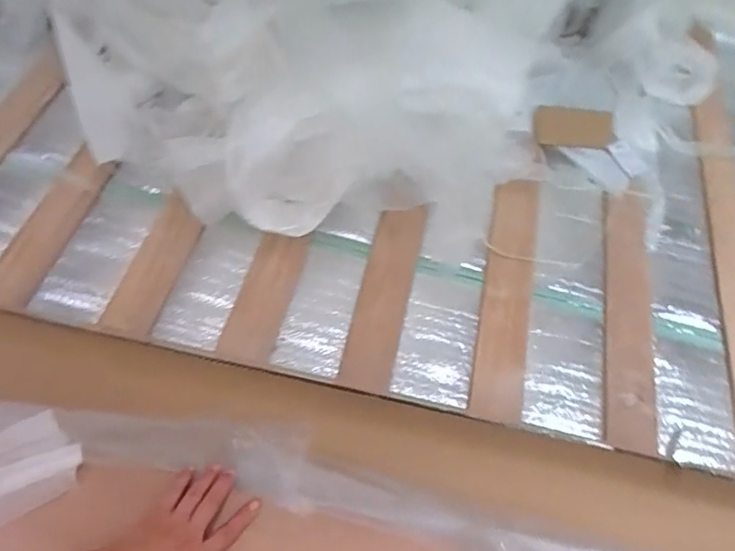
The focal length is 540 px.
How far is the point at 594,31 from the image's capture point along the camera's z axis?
3.328 feet

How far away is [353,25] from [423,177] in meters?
0.264

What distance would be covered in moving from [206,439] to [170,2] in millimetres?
619

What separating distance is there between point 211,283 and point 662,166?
0.867 metres

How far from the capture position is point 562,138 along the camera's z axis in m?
1.015

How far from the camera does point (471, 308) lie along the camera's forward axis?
0.887 meters

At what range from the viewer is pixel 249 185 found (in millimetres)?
837

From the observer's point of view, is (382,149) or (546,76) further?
(546,76)

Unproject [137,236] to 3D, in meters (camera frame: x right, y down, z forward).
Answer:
(-0.396, -0.068, 0.926)

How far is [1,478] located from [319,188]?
55.5 cm

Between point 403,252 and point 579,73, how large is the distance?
0.544 meters

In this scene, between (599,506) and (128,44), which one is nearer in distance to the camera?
(599,506)

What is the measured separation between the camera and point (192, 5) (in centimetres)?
78.9

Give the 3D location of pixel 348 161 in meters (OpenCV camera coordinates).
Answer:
(-0.030, -0.179, 0.841)

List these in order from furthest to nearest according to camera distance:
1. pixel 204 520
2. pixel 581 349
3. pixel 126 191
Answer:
pixel 126 191, pixel 581 349, pixel 204 520

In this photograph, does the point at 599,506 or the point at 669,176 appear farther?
the point at 669,176

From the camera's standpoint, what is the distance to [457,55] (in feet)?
3.155

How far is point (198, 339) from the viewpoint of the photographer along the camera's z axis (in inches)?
33.09

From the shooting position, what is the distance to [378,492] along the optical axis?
658mm

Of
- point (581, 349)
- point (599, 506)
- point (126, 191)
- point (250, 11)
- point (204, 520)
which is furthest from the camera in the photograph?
point (126, 191)

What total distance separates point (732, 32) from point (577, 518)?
1.118 meters

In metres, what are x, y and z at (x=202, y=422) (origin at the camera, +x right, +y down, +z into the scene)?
(-0.206, 0.183, 0.668)

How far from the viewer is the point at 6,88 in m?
1.015
